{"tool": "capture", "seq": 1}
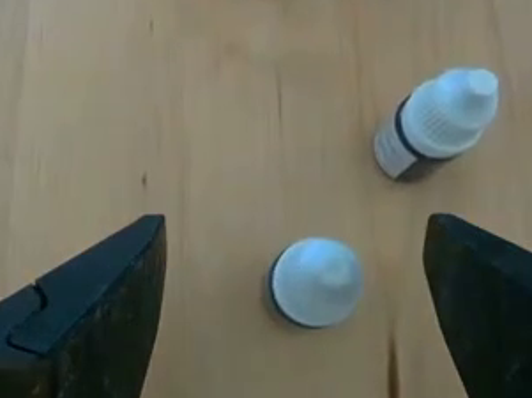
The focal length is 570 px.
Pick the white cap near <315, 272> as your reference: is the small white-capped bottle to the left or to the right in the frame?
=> right
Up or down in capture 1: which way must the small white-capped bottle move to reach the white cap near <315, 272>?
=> down
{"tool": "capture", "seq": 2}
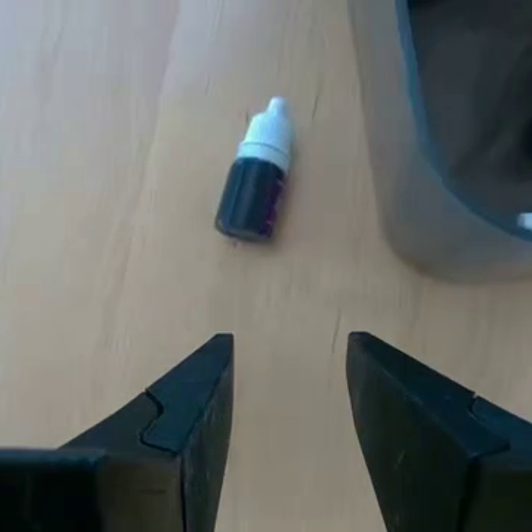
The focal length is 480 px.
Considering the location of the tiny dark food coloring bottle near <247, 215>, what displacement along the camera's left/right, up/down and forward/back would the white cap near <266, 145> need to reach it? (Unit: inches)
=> 0.3 left, 0.9 down, 0.2 back
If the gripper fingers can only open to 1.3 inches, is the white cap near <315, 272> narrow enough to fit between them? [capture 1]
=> Yes
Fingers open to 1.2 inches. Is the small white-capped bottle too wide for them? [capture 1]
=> No
